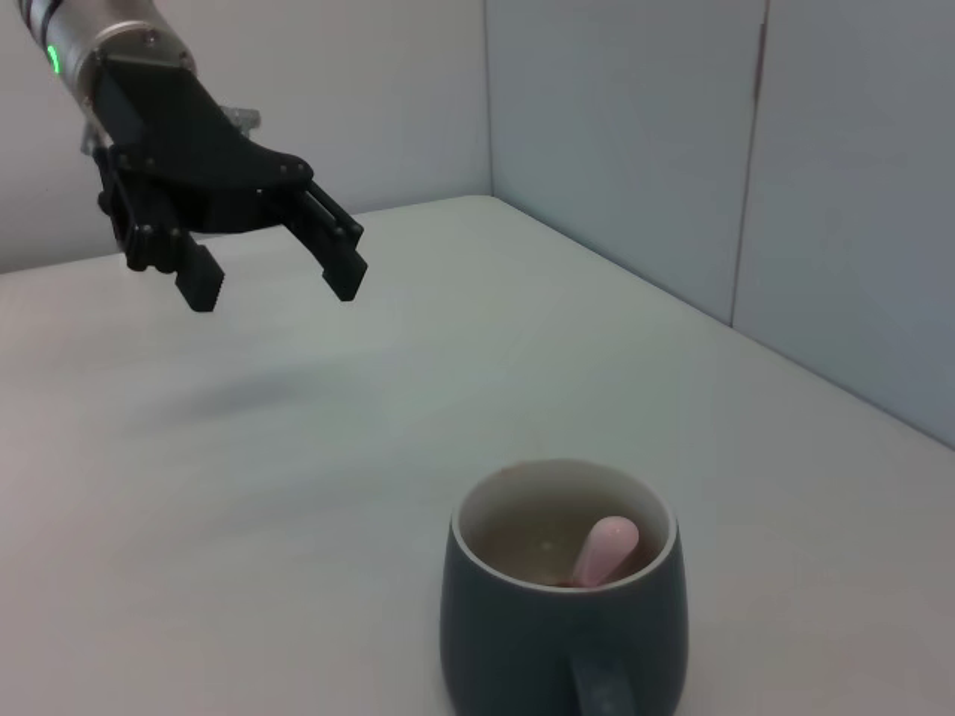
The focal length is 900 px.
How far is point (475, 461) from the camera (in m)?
0.508
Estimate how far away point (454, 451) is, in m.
0.518
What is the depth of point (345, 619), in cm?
40.1
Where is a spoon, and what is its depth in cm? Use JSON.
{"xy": [605, 551], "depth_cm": 28.3}
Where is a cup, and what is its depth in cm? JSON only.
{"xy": [566, 612], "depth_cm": 28.7}
